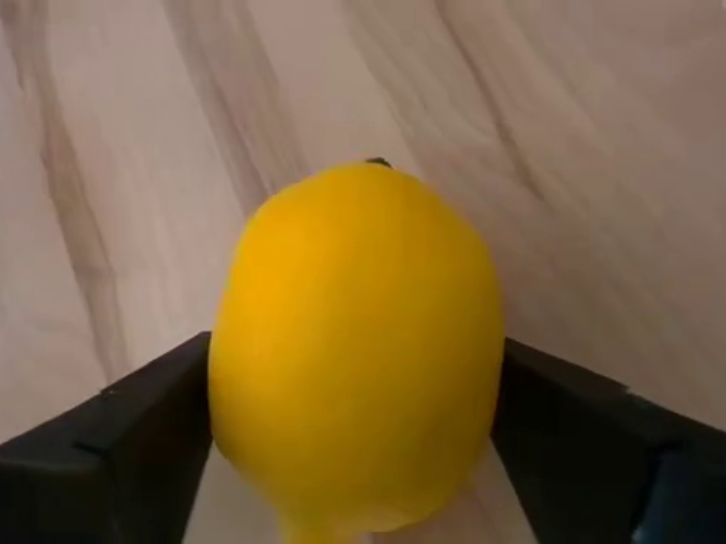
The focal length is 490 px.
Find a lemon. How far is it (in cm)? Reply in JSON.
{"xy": [357, 337], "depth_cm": 7.6}
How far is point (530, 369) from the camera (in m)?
0.085
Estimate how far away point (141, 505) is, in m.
0.067
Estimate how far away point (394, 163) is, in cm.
12.8
